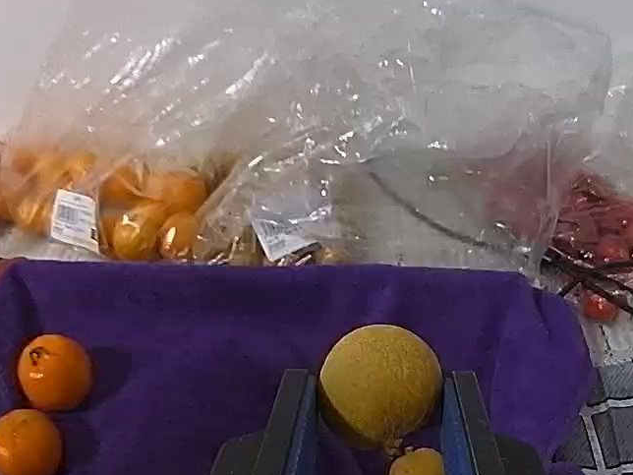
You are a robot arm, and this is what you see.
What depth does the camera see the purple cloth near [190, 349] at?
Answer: 33.4 centimeters.
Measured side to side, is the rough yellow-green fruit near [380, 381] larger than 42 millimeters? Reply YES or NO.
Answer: NO.
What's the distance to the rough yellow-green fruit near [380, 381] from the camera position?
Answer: 11.2 centimeters.
